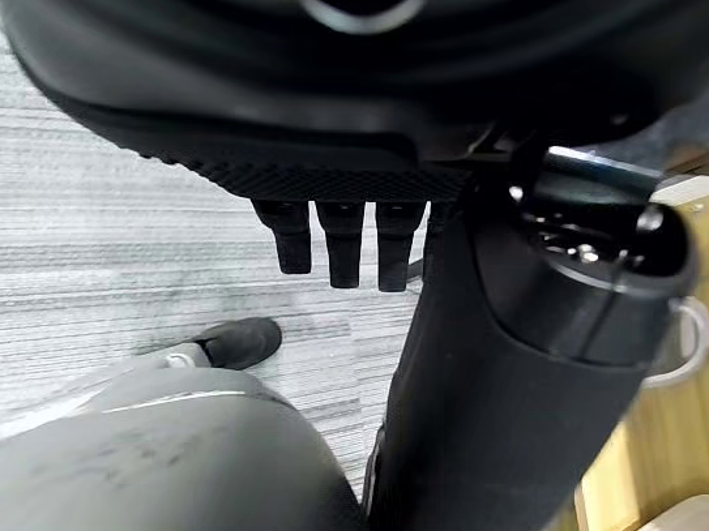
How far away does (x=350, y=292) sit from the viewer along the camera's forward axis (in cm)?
60.7

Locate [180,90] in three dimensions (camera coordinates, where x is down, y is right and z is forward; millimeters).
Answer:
(-21, -21, 50)

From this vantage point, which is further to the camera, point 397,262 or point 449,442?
point 397,262

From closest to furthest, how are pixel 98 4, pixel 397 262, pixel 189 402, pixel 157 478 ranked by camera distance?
pixel 98 4 < pixel 157 478 < pixel 189 402 < pixel 397 262

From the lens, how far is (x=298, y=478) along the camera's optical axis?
0.273ft

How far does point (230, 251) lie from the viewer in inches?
21.99

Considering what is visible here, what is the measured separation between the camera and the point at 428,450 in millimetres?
64

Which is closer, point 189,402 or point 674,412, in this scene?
point 189,402

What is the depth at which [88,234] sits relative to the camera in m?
0.515

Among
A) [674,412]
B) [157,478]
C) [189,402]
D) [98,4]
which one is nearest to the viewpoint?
[98,4]

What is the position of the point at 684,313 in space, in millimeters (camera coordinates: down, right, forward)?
(47, 322, 367)

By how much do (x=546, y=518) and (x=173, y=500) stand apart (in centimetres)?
6.3

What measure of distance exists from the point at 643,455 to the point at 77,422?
0.476 metres

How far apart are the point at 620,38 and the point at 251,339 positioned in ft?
1.732

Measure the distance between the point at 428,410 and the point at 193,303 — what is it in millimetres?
526

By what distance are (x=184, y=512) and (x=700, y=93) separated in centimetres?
9.5

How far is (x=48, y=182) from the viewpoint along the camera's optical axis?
51.0cm

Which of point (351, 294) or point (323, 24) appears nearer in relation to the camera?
point (323, 24)

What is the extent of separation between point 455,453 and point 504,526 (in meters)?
0.018

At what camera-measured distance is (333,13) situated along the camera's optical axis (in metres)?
0.043

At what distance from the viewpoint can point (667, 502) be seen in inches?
15.02

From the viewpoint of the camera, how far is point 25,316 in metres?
0.492

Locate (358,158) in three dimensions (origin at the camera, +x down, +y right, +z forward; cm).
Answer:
(-1.6, 0.1, 6.1)
